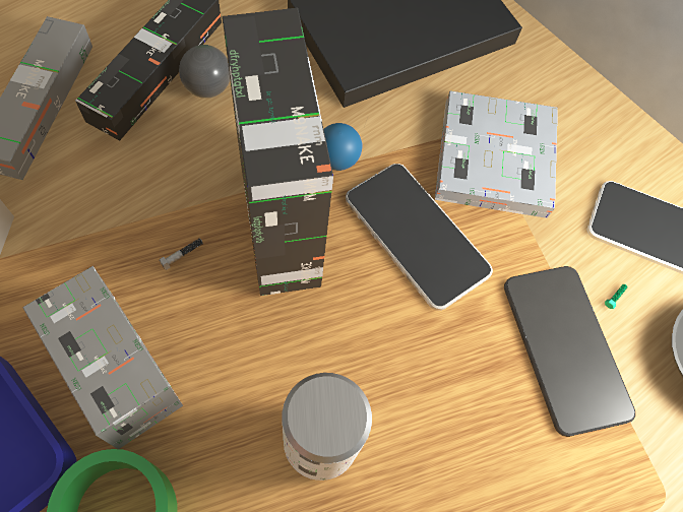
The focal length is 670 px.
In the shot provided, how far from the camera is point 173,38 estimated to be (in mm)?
724

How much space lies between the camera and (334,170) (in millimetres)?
699

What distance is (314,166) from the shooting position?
0.467 meters

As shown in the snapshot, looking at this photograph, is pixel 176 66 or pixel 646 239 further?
pixel 176 66

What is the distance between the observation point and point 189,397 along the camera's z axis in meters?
0.602

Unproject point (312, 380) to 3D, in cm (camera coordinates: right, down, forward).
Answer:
(-2.2, 9.3, 49.4)

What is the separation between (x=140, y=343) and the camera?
1.780 feet

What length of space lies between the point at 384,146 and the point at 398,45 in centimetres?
12.2

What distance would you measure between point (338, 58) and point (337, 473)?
17.43 inches

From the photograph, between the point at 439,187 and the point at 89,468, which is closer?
the point at 89,468

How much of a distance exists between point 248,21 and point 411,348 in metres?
0.328

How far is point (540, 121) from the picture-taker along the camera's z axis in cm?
72.8

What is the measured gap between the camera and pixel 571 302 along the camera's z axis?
0.659 m

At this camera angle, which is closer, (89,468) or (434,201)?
(89,468)

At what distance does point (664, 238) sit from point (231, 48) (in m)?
0.475

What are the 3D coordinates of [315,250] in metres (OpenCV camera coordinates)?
(-0.023, -0.005, 0.574)

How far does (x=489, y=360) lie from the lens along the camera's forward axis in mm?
638
